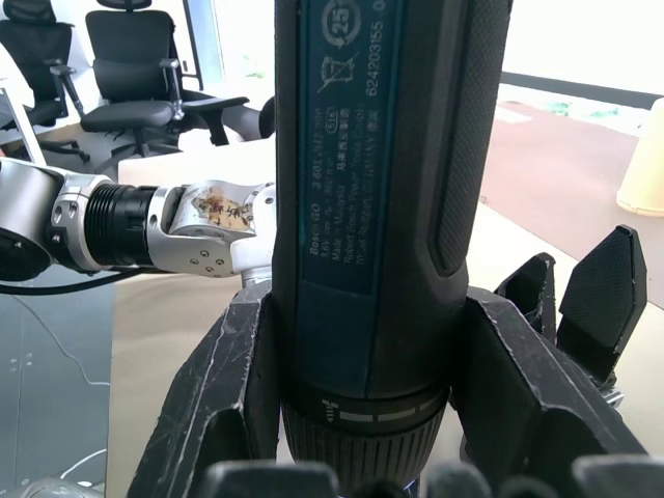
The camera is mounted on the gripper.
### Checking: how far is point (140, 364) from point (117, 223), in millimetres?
97mm.

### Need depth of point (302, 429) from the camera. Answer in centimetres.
8.6cm.

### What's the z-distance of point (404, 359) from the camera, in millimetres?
71mm.

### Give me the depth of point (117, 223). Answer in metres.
0.263m.

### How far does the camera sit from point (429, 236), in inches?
2.5in.

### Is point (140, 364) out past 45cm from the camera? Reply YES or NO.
NO.

